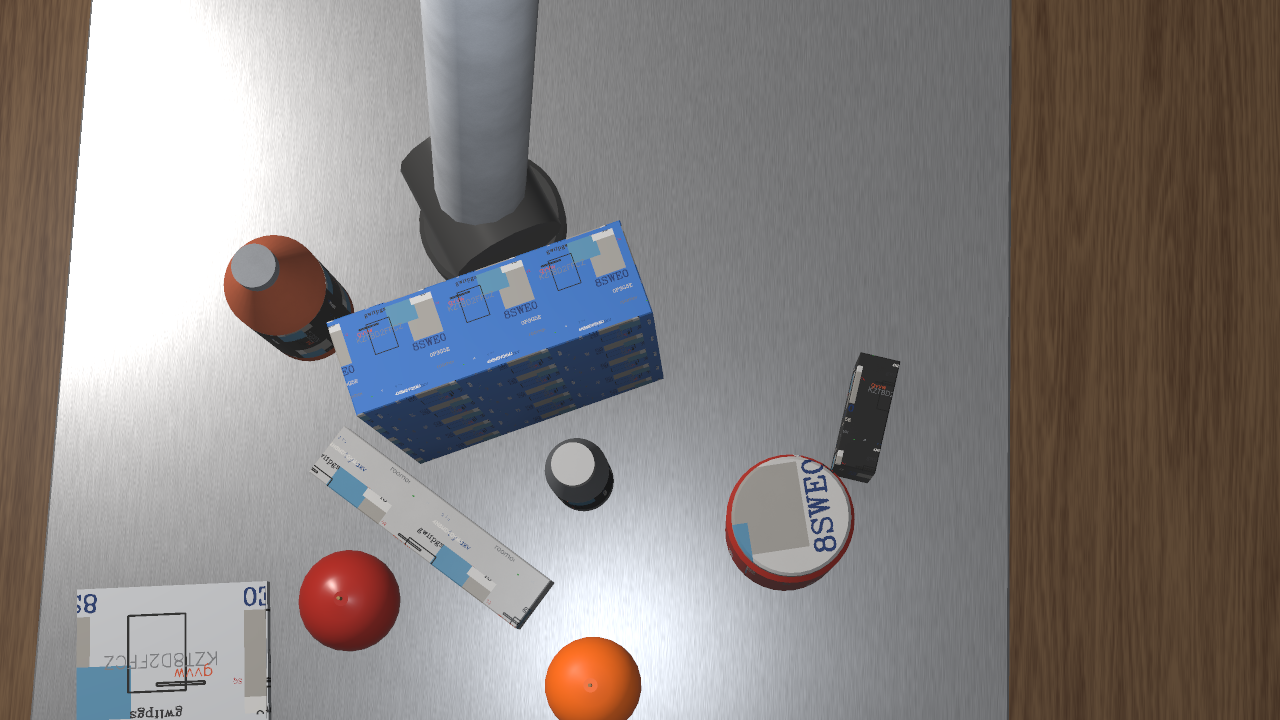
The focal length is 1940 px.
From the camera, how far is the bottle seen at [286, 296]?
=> 1.33 m
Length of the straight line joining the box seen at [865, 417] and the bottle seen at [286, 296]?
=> 0.41 m
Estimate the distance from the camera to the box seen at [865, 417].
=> 1.38 m
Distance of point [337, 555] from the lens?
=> 1.40 m
